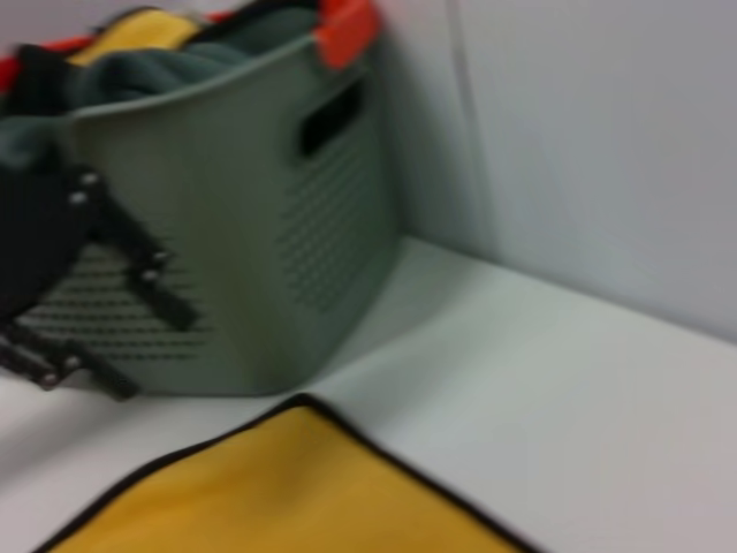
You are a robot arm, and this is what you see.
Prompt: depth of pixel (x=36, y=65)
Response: 40.7 centimetres

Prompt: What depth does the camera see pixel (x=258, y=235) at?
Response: 37.6 centimetres

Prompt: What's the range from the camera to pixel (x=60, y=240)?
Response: 27.2 centimetres

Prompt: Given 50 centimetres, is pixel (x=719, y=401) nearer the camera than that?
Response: yes

